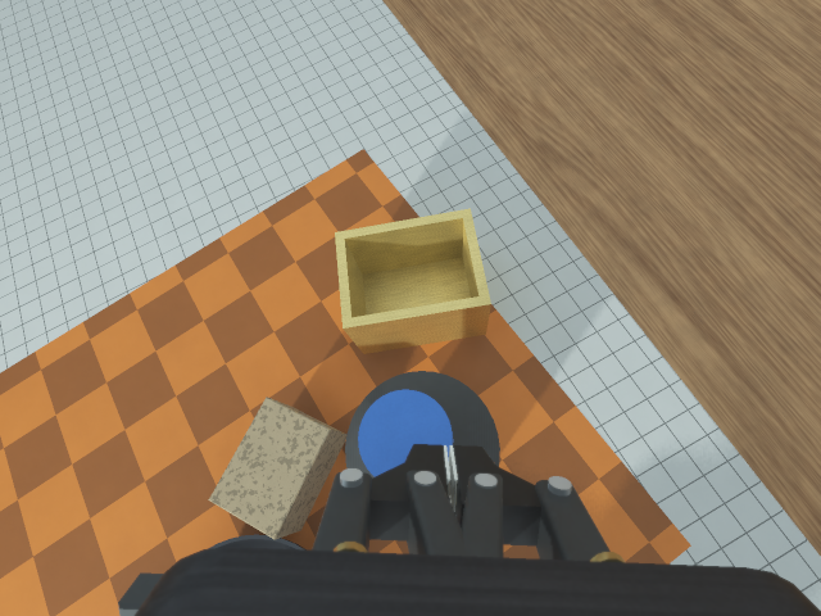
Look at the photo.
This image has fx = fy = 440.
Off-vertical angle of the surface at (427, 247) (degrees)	0°
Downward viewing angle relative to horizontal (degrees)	69°
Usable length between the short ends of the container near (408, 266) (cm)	8.6 centimetres
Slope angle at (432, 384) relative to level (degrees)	62°
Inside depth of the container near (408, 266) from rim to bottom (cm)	6.1 centimetres
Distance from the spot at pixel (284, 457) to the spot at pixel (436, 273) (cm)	18.2 centimetres
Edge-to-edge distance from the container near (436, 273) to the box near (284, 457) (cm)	6.1 centimetres
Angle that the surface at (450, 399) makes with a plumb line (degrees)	28°
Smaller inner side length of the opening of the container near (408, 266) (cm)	6.1 centimetres
